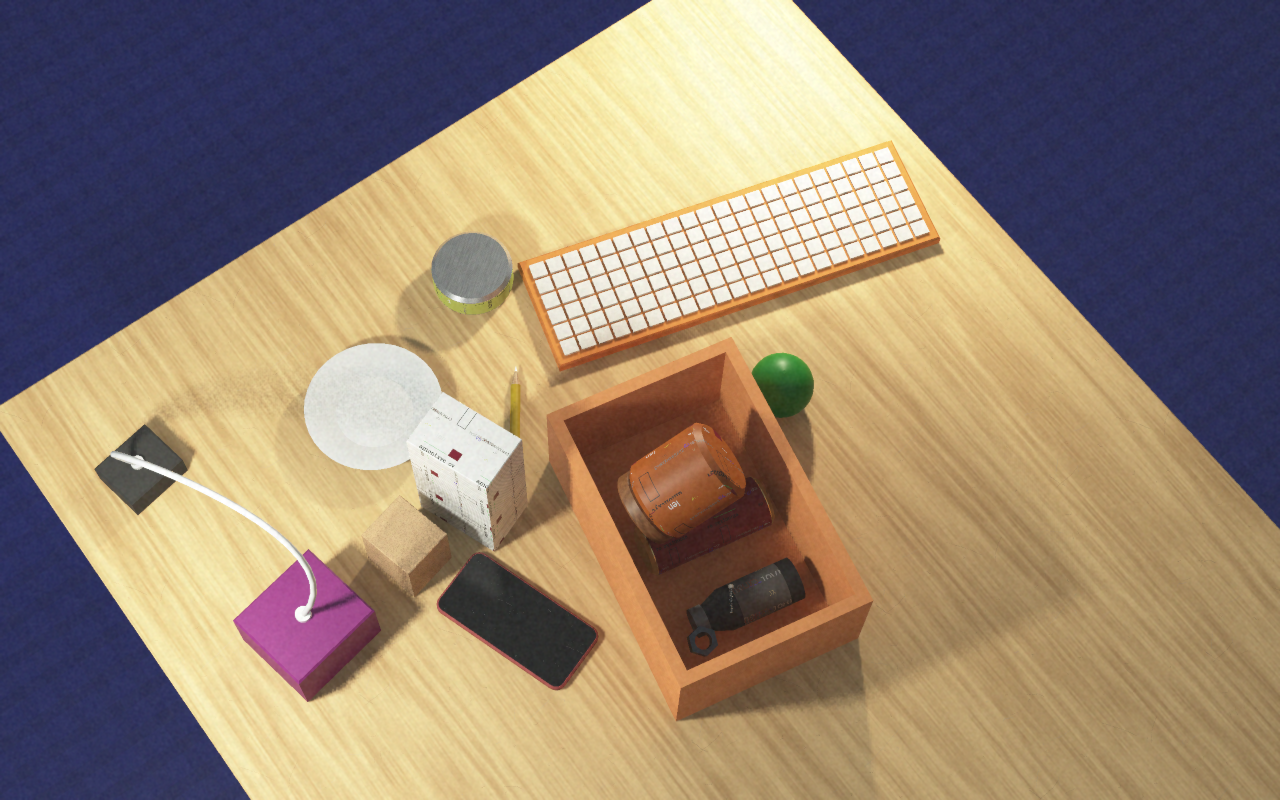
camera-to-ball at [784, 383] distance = 2.05 metres.
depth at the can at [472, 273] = 2.12 metres.
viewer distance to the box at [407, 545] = 1.96 metres.
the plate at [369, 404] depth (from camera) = 2.09 metres.
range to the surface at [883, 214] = 2.18 metres.
